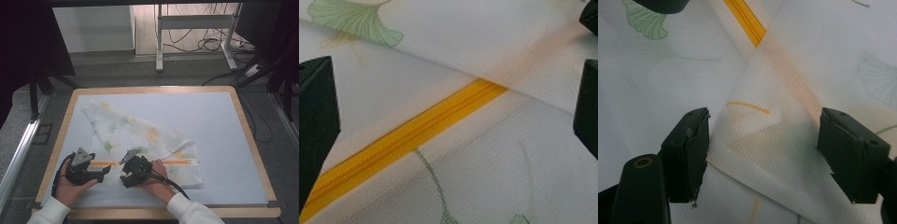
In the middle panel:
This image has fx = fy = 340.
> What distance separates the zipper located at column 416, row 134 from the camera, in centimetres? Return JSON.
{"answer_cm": 14}
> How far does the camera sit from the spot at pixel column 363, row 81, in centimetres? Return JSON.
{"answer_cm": 15}
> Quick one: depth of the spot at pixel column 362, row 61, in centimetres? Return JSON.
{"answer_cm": 16}
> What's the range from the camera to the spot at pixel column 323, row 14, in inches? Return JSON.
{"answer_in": 7}
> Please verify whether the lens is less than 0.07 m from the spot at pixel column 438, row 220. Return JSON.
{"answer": false}
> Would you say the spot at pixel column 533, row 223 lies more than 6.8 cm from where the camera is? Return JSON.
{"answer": true}
